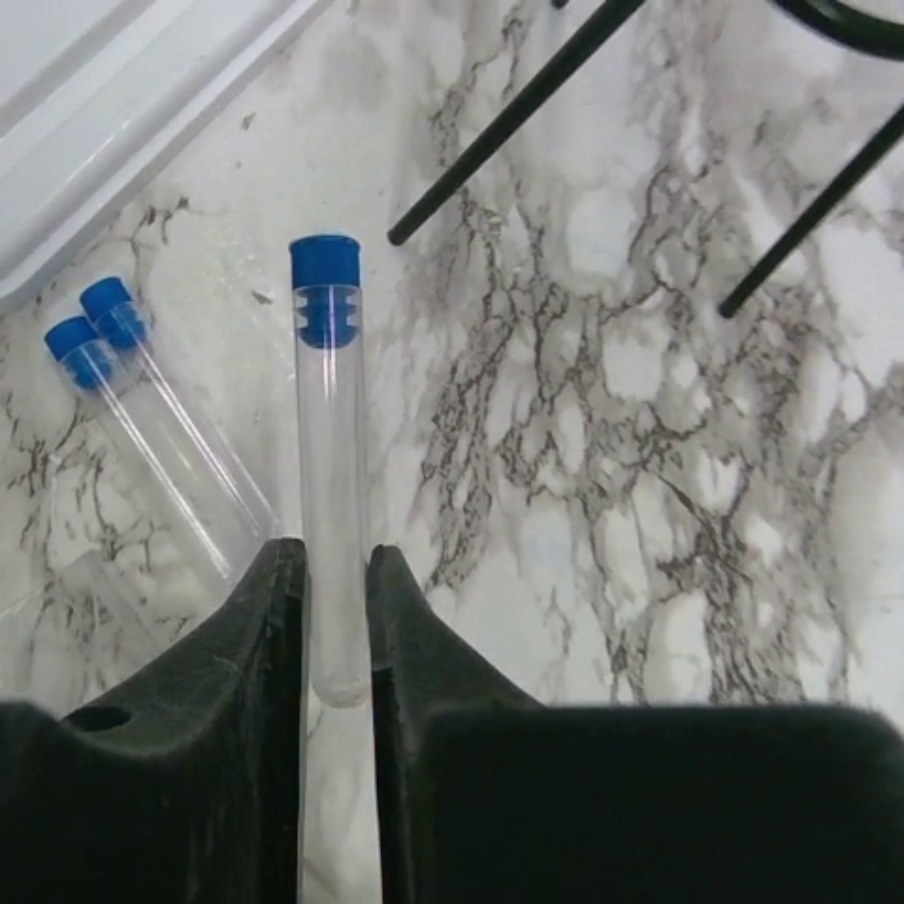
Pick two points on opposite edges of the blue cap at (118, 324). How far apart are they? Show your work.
Physical size ≈ 1.9 cm
Edges: (98, 283), (131, 349)
Size in pixels = sqrt((131 - 98)^2 + (349 - 283)^2) = 74 px
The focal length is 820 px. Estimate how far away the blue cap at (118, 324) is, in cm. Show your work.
Distance = focal length * physical size / size in pixels = 820 * 1.9 / 74 = 21.1 cm
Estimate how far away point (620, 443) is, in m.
0.252
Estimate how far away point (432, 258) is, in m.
0.249
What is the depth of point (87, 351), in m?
0.213
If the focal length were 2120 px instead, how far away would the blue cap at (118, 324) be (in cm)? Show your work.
Distance = focal length * physical size / size in pixels = 2120 * 1.9 / 74 = 54.4 cm
